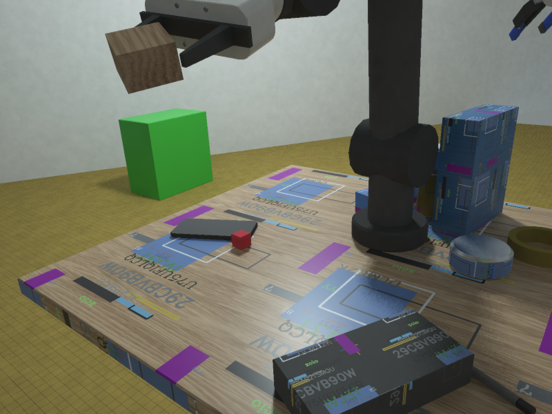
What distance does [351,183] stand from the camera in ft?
3.393

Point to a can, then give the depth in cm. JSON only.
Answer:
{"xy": [481, 257], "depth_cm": 60.8}

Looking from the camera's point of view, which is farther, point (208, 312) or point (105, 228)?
point (105, 228)

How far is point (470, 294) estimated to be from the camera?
0.584m

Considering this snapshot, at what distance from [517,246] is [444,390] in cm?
33.6

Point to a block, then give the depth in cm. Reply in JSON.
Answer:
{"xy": [145, 56], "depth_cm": 34.5}

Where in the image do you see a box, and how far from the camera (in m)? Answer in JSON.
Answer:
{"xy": [374, 369], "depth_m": 0.412}

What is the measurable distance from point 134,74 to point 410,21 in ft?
1.341

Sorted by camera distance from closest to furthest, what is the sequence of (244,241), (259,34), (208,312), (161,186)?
1. (259,34)
2. (208,312)
3. (244,241)
4. (161,186)

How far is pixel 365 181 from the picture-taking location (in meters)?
1.044

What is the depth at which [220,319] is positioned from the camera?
55.7 cm

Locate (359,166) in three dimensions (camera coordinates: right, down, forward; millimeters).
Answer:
(135, -66, 707)

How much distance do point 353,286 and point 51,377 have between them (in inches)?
47.90

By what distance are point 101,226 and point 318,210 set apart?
6.456 ft

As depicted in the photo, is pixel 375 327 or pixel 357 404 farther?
pixel 375 327

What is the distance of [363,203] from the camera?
0.842 meters

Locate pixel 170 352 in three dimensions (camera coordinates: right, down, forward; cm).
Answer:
(-12.2, 16.9, 50.3)

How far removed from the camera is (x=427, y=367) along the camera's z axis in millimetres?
412

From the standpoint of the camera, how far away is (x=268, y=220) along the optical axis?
2.785 ft

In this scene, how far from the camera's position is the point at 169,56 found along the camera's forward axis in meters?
0.353
